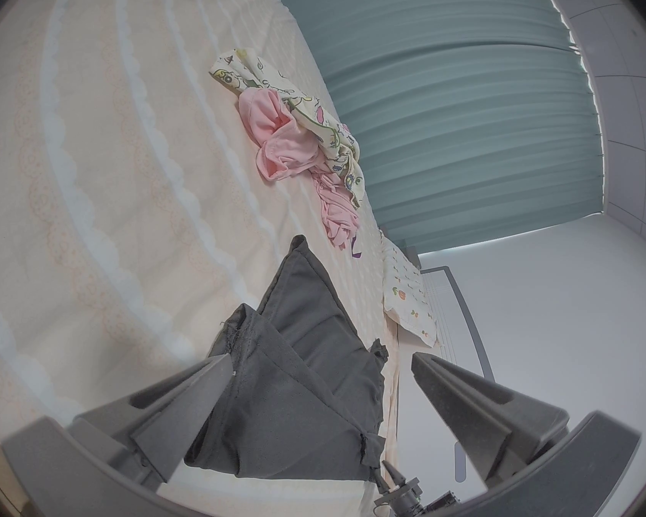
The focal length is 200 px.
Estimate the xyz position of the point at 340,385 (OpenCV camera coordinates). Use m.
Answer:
(0.029, 0.213, 0.299)

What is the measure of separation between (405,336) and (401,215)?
3.354 ft

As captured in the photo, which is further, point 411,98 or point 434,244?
point 434,244

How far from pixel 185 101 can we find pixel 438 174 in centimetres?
164.9

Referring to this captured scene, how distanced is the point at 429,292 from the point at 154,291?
54.39 inches

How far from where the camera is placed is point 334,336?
1.026ft

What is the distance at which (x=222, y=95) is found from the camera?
18.4 cm

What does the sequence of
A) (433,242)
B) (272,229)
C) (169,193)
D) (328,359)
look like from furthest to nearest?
(433,242)
(328,359)
(272,229)
(169,193)

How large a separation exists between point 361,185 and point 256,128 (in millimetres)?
296

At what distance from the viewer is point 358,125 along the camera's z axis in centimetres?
130.1

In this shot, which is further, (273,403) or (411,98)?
(411,98)

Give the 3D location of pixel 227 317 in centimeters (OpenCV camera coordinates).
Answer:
(-8.1, 5.0, 15.4)

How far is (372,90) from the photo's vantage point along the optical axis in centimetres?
113.9

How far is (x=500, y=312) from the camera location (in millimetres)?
850

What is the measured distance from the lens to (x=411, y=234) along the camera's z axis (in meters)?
1.679

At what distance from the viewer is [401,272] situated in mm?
1100

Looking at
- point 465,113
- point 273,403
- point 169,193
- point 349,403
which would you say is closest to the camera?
point 169,193

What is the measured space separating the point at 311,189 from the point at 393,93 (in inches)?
53.91

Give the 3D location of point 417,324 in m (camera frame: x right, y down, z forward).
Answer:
(0.448, 0.308, 0.860)

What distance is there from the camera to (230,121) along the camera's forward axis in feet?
0.636

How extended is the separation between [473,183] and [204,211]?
70.68 inches

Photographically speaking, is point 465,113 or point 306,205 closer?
point 306,205

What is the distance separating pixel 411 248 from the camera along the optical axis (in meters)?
1.707
